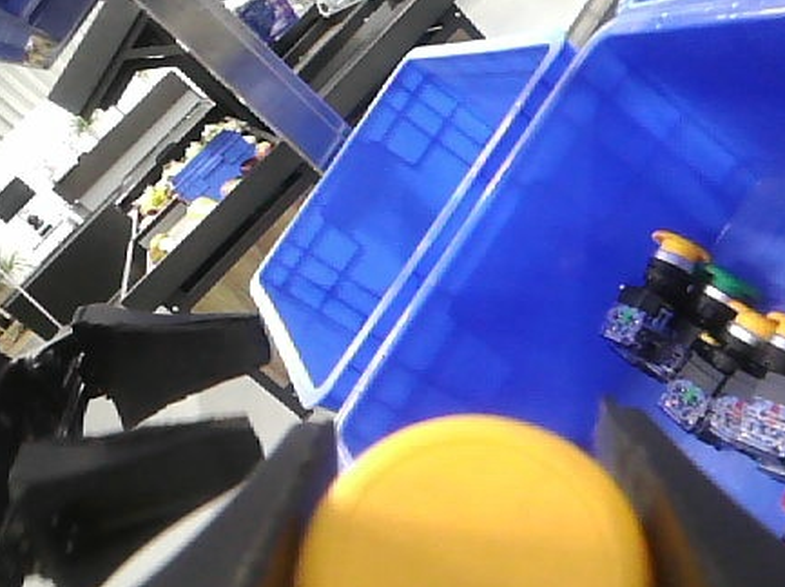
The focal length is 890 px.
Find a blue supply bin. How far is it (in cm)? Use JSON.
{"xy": [334, 285], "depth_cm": 102.1}
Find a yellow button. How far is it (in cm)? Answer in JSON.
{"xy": [475, 560], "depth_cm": 9.1}
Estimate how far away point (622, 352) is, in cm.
57.0
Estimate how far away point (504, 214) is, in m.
0.564
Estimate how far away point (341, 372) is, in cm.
61.2
